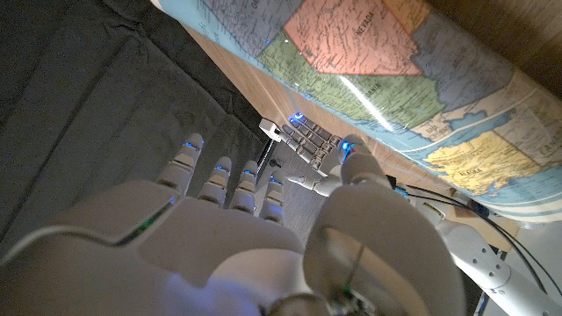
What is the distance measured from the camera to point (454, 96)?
0.170m

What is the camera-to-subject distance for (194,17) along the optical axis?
19.2cm

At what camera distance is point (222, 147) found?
3.022 ft

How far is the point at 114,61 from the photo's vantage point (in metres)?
0.499

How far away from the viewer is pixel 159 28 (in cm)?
53.6

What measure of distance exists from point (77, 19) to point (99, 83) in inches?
5.03

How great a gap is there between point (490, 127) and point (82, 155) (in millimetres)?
819

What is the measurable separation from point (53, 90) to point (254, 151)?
77.9 centimetres

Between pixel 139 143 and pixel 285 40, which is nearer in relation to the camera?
pixel 285 40

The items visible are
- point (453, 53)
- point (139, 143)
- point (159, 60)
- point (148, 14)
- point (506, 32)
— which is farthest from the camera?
point (139, 143)

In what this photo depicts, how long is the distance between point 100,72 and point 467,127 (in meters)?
0.717

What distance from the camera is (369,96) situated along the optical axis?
18.6 cm

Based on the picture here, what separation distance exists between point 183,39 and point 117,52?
0.181 m

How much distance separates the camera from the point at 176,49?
59.4cm

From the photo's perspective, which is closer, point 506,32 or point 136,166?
point 506,32

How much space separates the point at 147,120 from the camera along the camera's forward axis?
63.1 centimetres

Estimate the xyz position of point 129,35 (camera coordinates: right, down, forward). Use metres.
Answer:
(-0.377, -0.300, 0.497)

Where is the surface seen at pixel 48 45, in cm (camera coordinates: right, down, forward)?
(-48.1, -22.9, 41.1)

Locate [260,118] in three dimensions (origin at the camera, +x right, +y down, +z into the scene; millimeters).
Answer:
(-88, -213, 1023)

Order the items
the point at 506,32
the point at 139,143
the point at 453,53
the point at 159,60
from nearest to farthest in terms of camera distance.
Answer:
the point at 453,53 < the point at 506,32 < the point at 159,60 < the point at 139,143

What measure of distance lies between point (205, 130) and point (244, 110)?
21.0cm

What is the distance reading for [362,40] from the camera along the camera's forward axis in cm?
16.3
